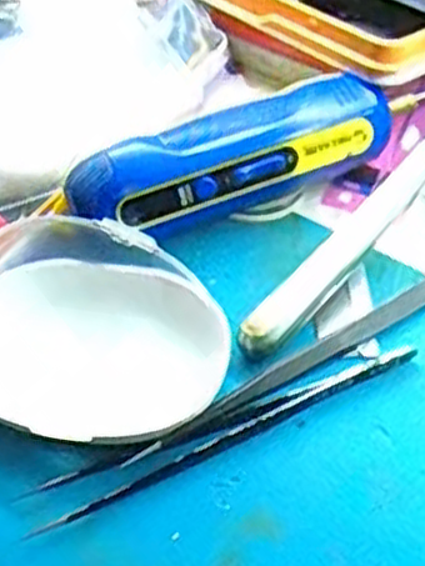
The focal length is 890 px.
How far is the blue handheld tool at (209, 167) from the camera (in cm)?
30.4
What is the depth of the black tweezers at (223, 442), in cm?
27.1
